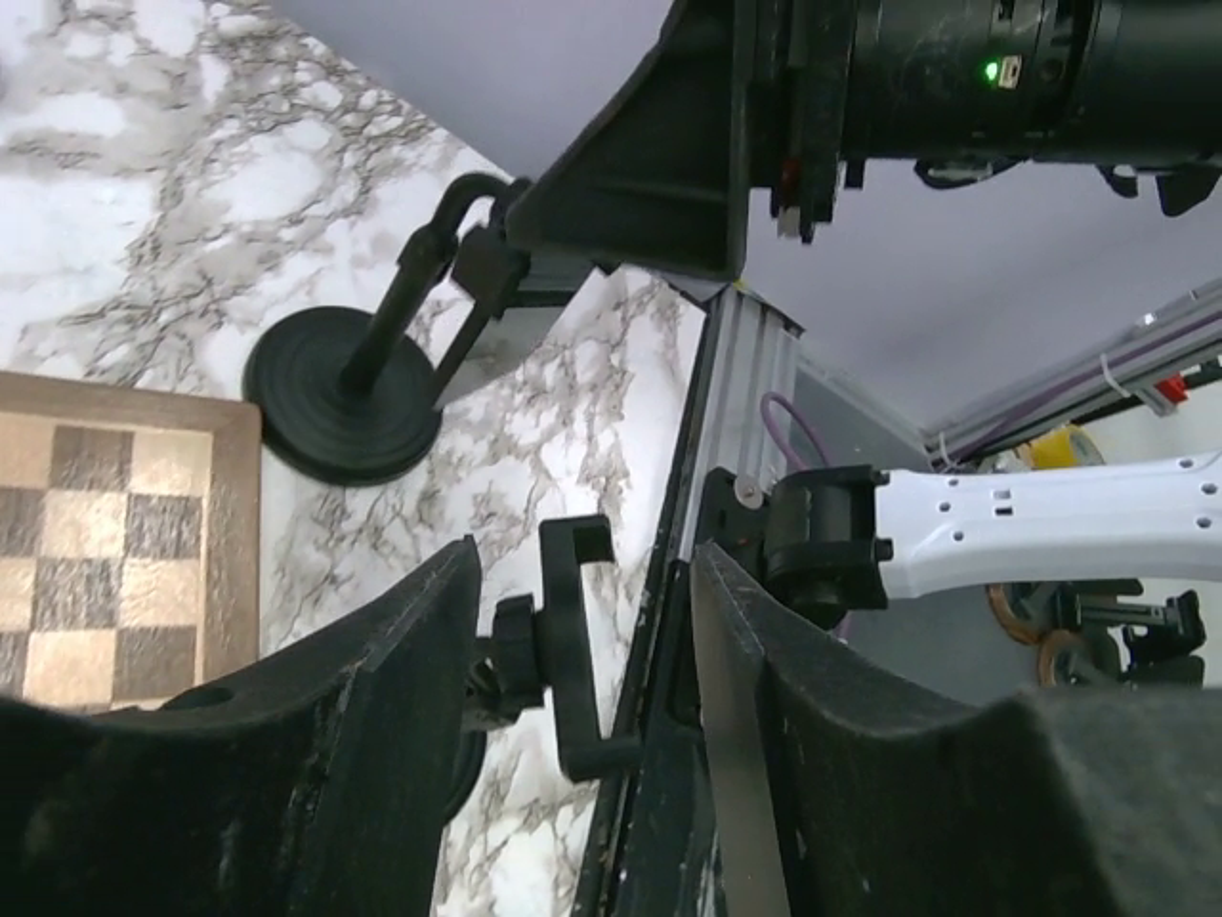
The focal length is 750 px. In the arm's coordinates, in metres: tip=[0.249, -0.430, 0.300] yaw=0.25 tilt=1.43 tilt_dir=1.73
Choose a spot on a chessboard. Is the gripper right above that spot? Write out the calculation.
Chessboard: pixel (128, 488)
Spot straight below the gripper: (288, 758)
Offset right in the picture: about -0.097 m
Offset up in the picture: about 0.103 m
Picture right, in the arm's axes = (cos(yaw), sin(yaw)) = (cos(0.25), sin(0.25)) = (0.969, 0.247)
Picture up, in the arm's axes = (-sin(yaw), cos(yaw)) = (-0.247, 0.969)
Move = offset right * picture right + offset up * picture up = -0.097 * (0.969, 0.247) + 0.103 * (-0.247, 0.969) = (-0.119, 0.076) m
Goal = tip + move = (0.249, -0.430) + (-0.119, 0.076) = (0.130, -0.354) m
Distance to move = sqrt((-0.119)^2 + 0.076^2) = 0.141 m
Lined up (within 0.02 m)? 0.141 >= 0.02, so no
